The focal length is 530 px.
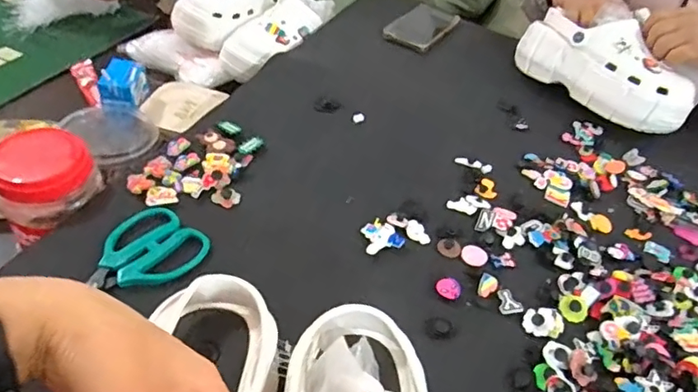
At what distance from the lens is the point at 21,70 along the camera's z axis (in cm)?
86.4

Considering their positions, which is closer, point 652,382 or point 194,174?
point 652,382

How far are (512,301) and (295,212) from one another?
235 millimetres

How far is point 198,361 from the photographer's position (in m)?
0.28

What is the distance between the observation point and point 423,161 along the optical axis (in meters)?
0.64

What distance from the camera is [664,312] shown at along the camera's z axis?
495 millimetres

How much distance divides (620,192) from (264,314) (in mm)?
494

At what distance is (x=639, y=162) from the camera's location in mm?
688

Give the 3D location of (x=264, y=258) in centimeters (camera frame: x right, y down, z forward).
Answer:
(-8.0, 6.0, 50.5)

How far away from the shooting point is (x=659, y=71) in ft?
2.29

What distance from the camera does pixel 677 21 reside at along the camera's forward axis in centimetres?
70.0

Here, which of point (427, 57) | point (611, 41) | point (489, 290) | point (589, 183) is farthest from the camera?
point (427, 57)

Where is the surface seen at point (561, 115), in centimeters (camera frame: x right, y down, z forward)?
(30.5, -11.4, 75.6)

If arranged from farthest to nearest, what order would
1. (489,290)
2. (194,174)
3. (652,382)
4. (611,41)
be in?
(611,41) > (194,174) > (489,290) > (652,382)

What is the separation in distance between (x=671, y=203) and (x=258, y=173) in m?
0.49

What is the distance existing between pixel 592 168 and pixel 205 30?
63.1 centimetres

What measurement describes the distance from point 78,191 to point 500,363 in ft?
1.45

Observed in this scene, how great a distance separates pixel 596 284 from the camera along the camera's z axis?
1.685 feet

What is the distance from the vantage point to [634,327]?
47.5cm

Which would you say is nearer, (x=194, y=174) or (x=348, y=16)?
(x=194, y=174)

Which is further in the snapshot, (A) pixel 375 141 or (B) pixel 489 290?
(A) pixel 375 141

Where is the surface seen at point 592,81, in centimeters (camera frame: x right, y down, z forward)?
(33.5, -15.6, 72.7)

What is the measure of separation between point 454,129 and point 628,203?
231 mm
